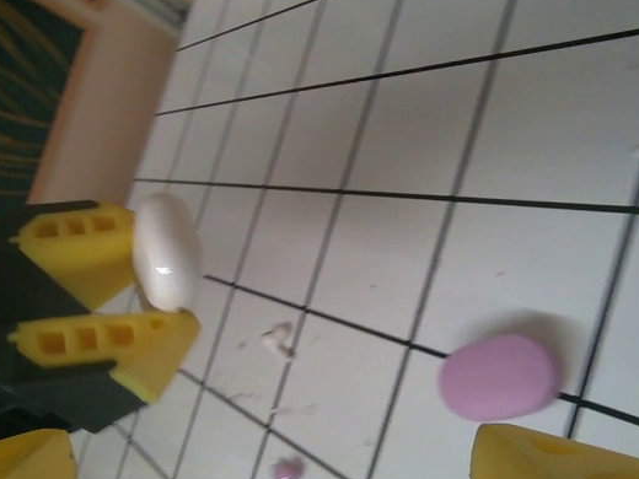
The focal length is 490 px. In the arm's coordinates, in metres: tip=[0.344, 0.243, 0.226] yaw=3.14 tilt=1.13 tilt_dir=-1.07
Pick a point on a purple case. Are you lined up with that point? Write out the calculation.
Purple case: at (498, 376)
Going straight down, the gripper lands at: (598, 476)
Error right in the image: about -0.025 m
Error up in the image: about 0.048 m
Image right, in the arm's axes = (cos(yaw), sin(yaw)) = (cos(3.14), sin(3.14)) = (-1.000, 0.002)
Image up, in the arm's axes = (-sin(yaw), cos(yaw)) = (-0.002, -1.000)
Move = error right * image right + error up * image up = -0.025 * (-1.000, 0.002) + 0.048 * (-0.002, -1.000) = (0.025, -0.048) m
Target = tip + move = (0.344, 0.243) + (0.025, -0.048) = (0.369, 0.195) m
Distance to move = sqrt(0.025^2 + (-0.048)^2) = 0.054 m
Lined up (within 0.02 m)? 0.054 >= 0.02, so no
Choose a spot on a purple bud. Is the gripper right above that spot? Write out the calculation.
Purple bud: at (288, 473)
Going straight down, the gripper lands at: (598, 476)
Error right in the image: about -0.198 m
Error up in the image: about 0.012 m
Image right, in the arm's axes = (cos(yaw), sin(yaw)) = (cos(3.14), sin(3.14)) = (-1.000, 0.002)
Image up, in the arm's axes = (-sin(yaw), cos(yaw)) = (-0.002, -1.000)
Move = error right * image right + error up * image up = -0.198 * (-1.000, 0.002) + 0.012 * (-0.002, -1.000) = (0.198, -0.012) m
Target = tip + move = (0.344, 0.243) + (0.198, -0.012) = (0.542, 0.231) m
Distance to move = sqrt(0.198^2 + (-0.012)^2) = 0.198 m
Lined up (within 0.02 m)? 0.198 >= 0.02, so no
